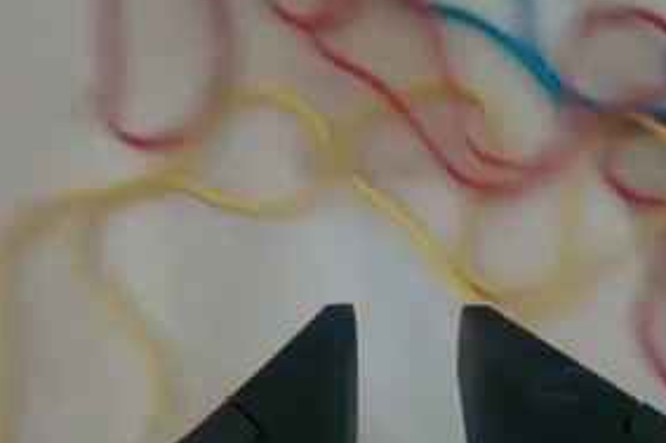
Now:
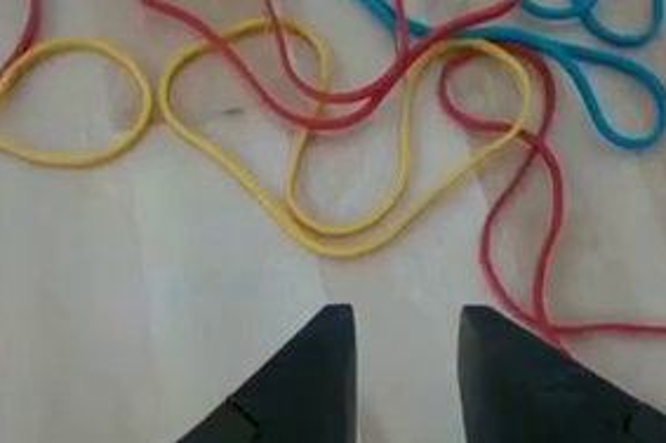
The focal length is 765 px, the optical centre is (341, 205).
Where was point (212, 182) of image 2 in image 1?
[389, 238]
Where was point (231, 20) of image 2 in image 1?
[408, 79]
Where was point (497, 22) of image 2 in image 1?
[658, 98]
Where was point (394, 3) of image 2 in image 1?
[560, 73]
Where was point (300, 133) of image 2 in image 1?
[471, 194]
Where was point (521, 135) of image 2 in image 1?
out of view
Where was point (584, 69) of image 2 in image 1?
out of view
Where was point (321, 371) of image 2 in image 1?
on the gripper
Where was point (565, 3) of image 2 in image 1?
out of view
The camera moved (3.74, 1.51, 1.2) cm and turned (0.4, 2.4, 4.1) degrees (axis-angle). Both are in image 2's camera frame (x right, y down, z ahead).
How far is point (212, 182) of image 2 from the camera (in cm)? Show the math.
Same point in image 1: (389, 238)
Lens distortion: small
With the camera's turn undone = (389, 238) rotated by (-0.4, -2.4, -4.1) degrees = (359, 241)
Parallax in x = 359 - 212 = 147 px
Pixels from centre = 359 - 341 = 18 px
Depth = (focal length * move right - pixels from centre * move ahead) / parallax = (765 * 3.74 - 18 * 1.2) / 147 = (2861.1 - 21.6) / 147 = 2839.5 / 147 = 19.3 cm
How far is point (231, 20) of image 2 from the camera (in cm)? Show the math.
Same point in image 1: (408, 79)
Lens distortion: small
With the camera's turn undone = (408, 79) rotated by (-0.4, -2.4, -4.1) degrees = (367, 81)
Parallax in x = 367 - 231 = 136 px
Pixels from centre = 367 - 341 = 26 px
Depth = (focal length * move right - pixels from centre * move ahead) / parallax = (765 * 3.74 - 26 * 1.2) / 136 = (2861.1 - 31.2) / 136 = 2829.9 / 136 = 20.8 cm
